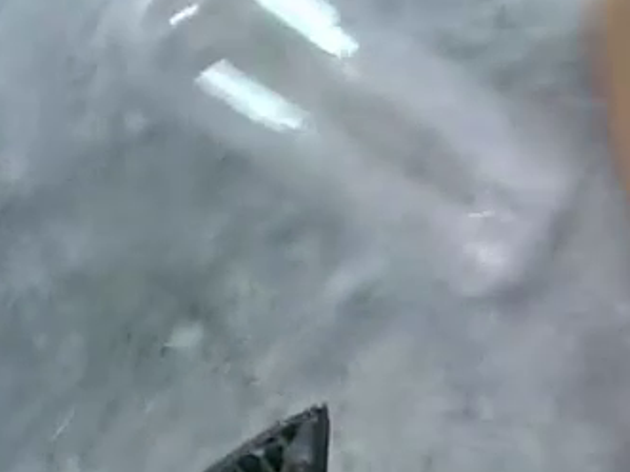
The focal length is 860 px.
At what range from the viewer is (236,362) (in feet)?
0.709

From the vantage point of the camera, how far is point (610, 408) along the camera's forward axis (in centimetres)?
23.0

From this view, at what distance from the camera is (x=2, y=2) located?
226 mm

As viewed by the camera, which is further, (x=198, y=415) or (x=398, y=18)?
(x=398, y=18)

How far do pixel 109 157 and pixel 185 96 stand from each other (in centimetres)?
2.5

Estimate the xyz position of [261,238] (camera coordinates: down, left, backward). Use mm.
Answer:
(1, 13, -223)

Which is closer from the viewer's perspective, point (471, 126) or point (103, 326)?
point (103, 326)

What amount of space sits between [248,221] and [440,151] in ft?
0.184

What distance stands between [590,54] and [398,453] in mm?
128

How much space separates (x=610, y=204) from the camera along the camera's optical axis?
24.0 centimetres

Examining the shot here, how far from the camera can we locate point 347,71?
0.235 meters

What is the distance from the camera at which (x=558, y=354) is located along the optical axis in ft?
0.754

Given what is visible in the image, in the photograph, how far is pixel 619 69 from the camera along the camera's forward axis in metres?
0.233

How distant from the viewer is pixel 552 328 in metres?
0.231

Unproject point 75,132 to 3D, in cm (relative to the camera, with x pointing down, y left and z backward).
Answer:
(-2.5, 5.8, -22.1)

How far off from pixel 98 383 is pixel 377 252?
76 mm

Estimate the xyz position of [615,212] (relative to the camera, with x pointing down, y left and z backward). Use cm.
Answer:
(-0.7, -8.6, -24.0)

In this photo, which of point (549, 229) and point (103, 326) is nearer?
point (103, 326)

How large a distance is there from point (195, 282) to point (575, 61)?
126 mm

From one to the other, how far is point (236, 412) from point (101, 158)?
0.070 meters

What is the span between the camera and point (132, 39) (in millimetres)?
228
